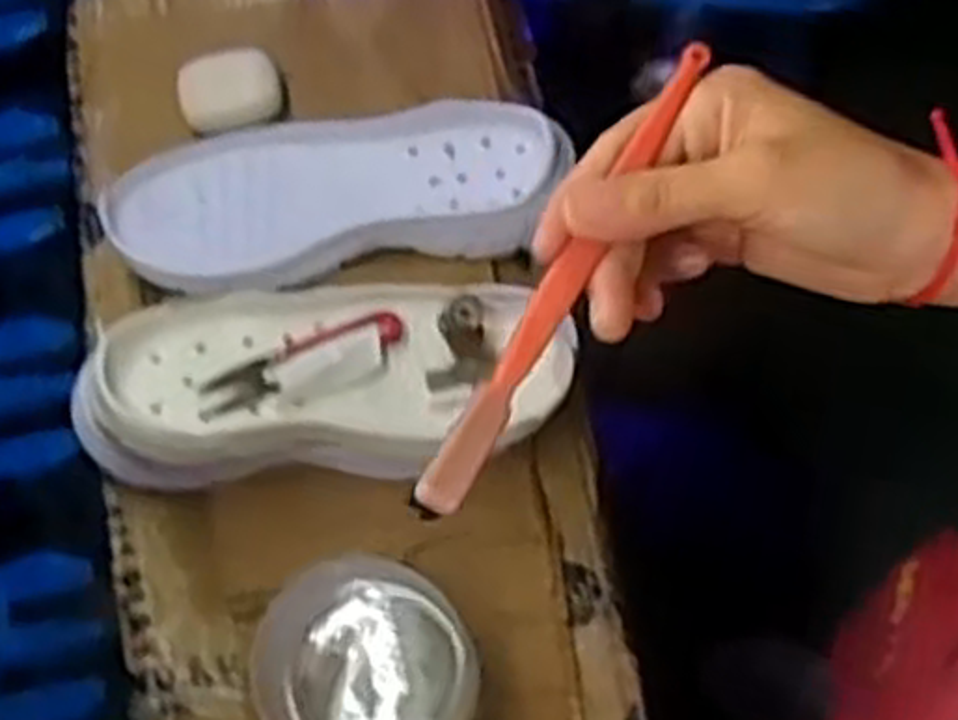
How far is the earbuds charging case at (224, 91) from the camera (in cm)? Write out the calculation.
Opposite edges: (177, 100), (281, 78)
Physical span ≈ 6.1 cm
Apparent span = √((281 − 177)² + (100 − 78)²) = 106 px
Focal length ≈ 1350 px
Distance = focal length × physical span / apparent span = 1350 × 6.1 / 106 = 77.7 cm
